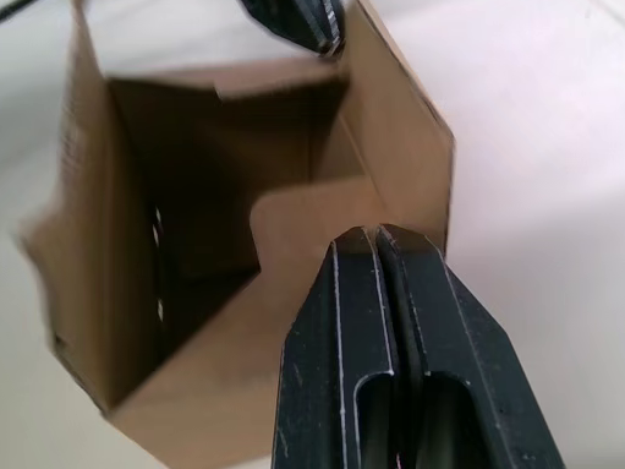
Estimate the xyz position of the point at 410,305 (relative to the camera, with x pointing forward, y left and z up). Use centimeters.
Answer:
(6.7, -1.4, -1.0)

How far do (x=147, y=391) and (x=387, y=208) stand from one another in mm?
65

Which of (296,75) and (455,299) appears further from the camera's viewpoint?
(296,75)

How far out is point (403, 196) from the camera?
10.7cm

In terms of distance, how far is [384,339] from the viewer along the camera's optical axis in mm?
63

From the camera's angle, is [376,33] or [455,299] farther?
[376,33]

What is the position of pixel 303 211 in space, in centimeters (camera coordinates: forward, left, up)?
(11.3, 0.2, 0.5)

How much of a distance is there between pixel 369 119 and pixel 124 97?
0.219 feet

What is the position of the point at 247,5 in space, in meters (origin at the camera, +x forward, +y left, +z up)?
(0.132, 0.018, 0.063)

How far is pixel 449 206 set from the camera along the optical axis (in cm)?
9.1

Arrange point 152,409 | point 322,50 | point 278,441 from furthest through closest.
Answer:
point 322,50 → point 152,409 → point 278,441

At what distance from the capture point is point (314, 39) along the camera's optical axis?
121 mm

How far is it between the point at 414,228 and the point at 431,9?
0.653ft

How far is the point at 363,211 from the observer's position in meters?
0.113

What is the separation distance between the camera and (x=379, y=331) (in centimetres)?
6.4

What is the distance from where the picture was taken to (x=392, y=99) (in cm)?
10.6

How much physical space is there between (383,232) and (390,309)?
0.077 ft

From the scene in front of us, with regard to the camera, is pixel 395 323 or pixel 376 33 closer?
pixel 395 323

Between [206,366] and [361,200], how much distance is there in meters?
0.053

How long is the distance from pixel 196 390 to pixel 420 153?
0.062m

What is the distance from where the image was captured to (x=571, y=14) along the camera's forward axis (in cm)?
25.1

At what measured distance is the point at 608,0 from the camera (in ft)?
0.843

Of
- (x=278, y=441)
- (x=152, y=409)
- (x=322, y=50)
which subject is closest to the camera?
(x=278, y=441)
